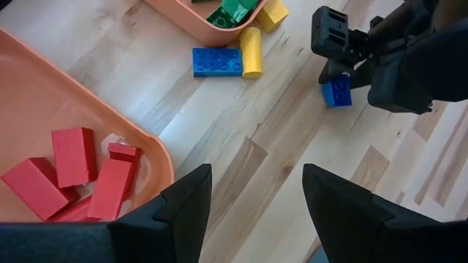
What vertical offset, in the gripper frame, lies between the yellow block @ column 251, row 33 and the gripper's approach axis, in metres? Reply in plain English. Estimate: 0.073 m up.
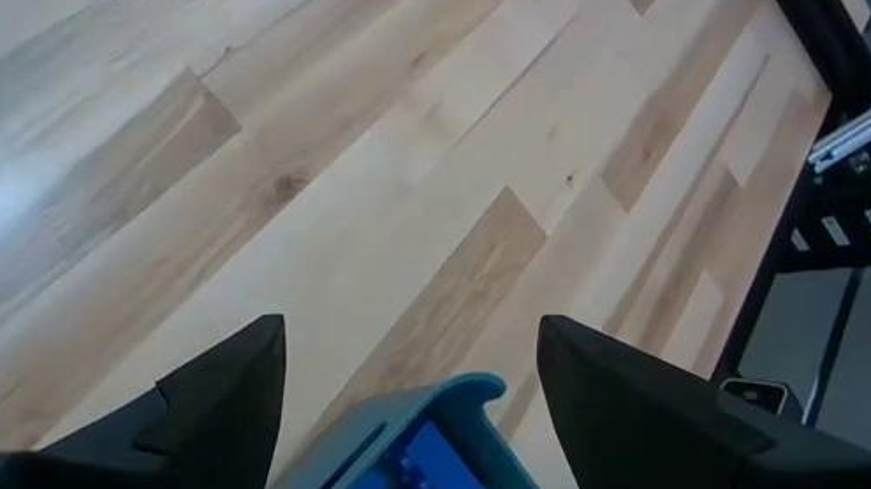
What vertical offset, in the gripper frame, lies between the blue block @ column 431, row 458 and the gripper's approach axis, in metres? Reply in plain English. Estimate: 0.132 m down.
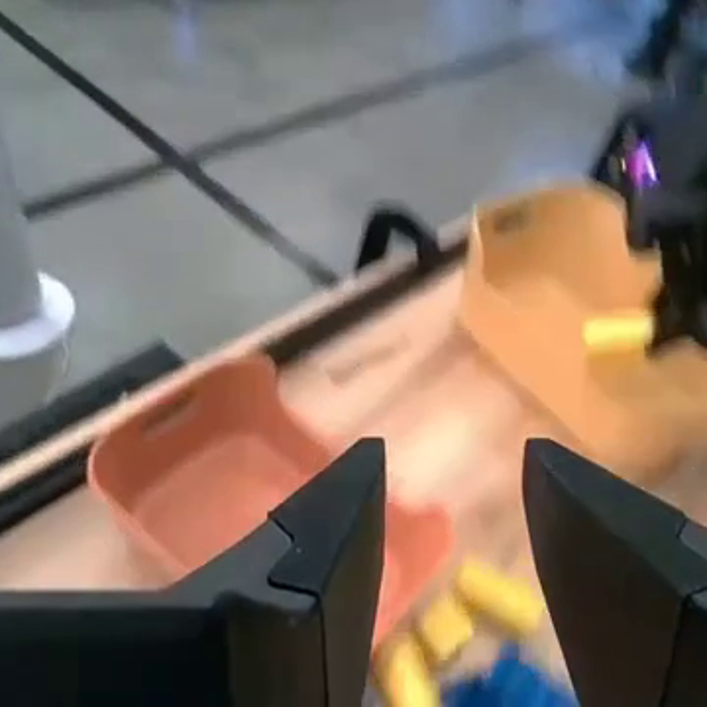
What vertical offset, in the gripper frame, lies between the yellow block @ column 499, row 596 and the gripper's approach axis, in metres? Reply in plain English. Estimate: 0.242 m down.
